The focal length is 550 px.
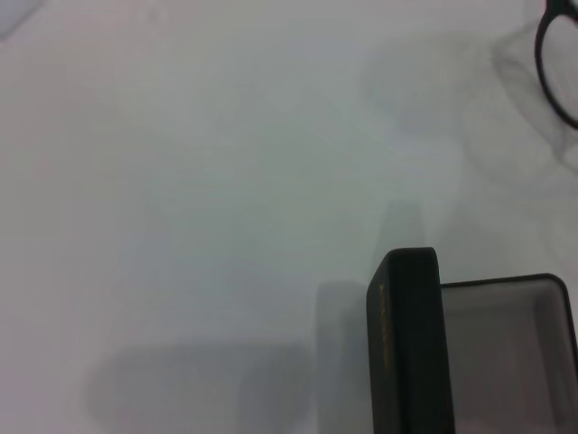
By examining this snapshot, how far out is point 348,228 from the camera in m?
0.29

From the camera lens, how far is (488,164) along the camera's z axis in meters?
0.29

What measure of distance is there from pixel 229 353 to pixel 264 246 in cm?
5.7

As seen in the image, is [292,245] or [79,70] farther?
[79,70]

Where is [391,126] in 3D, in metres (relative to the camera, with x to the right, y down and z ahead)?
(0.060, -0.051, 0.303)

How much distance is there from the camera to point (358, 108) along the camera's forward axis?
310 millimetres

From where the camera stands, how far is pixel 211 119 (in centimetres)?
32.1

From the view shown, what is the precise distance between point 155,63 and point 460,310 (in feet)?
0.74

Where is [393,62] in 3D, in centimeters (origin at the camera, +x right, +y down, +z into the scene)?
(6.3, -9.0, 31.6)

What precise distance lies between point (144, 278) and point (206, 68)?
0.432 feet

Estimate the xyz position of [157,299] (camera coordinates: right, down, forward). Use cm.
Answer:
(-6.6, 4.2, 28.9)

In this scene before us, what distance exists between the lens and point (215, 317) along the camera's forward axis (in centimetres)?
28.1

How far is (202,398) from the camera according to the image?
269 mm

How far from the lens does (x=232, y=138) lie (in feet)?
1.03

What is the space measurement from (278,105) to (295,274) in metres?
0.10

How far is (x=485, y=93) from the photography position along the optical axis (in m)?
0.30

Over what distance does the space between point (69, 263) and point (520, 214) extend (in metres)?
0.24

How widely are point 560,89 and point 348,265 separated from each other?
0.15 meters

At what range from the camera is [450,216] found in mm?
281

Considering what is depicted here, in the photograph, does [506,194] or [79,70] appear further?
[79,70]
